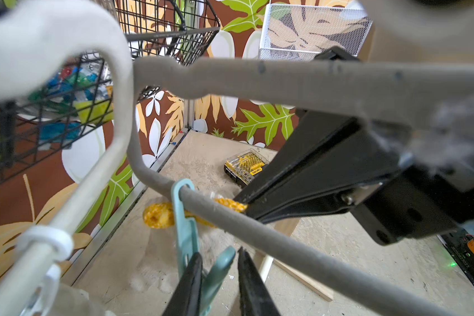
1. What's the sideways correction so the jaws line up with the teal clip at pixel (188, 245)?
Left 0.7 inches.
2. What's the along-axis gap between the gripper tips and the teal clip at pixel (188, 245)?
Roughly 0.3 inches.
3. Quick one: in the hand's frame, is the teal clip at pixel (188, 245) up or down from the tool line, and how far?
Up 0.1 inches.
